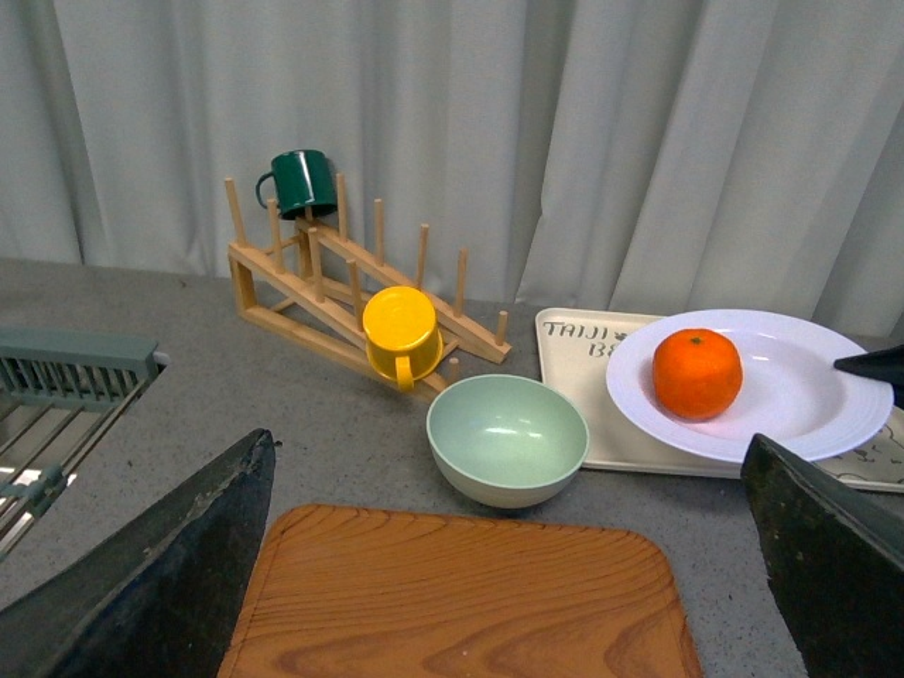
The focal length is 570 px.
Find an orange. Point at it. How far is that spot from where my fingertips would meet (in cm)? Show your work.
Where the fingertips would meet: at (508, 449), depth ≈ 10.2 cm
Orange: at (698, 375), depth ≈ 48.8 cm
Forward = object depth - fingertip depth = 48.8 - 10.2 = 38.6 cm
Right of the fingertips ≈ 20.4 cm
Down from the fingertips ≈ 0.6 cm
Straight-line distance = √(forward² + right² + down²) = √(38.6² + 20.4² + 0.6²) = 43.7 cm
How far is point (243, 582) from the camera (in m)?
0.089
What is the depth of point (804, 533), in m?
0.083
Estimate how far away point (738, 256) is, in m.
0.706
